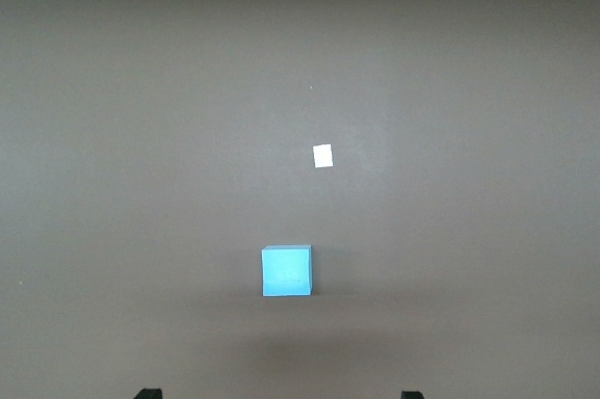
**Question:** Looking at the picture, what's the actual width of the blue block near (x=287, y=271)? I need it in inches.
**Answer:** 2.5 inches wide.

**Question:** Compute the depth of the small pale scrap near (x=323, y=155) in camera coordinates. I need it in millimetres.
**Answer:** Its depth is about 554 millimetres.

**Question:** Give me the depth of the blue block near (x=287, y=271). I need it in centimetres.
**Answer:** Its depth is about 51.0 centimetres.

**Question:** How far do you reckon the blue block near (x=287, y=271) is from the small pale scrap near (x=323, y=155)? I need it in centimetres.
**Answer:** About 17.0 centimetres apart.

